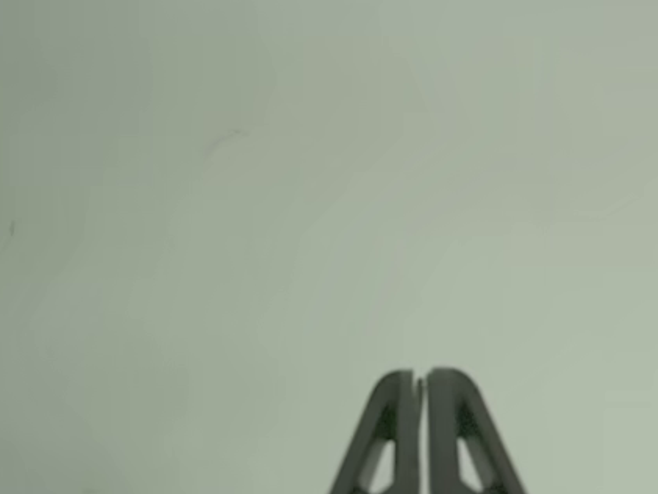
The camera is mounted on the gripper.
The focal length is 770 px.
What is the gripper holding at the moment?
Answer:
The gripper isn't holding anything.
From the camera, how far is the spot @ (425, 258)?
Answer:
606 mm
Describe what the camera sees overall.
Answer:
The view is mostly a plain, pale grey-green surface with a few faint marks on it. The two dark fingers of a gripper come in from the bottom edge, to the right of the middle. No other objects can be clearly made out.
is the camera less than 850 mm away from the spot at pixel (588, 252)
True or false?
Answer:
true
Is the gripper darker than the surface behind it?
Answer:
Yes, it's darker.
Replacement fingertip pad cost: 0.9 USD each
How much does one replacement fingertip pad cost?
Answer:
0.9 USD
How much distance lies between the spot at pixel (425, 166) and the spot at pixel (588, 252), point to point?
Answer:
147 mm
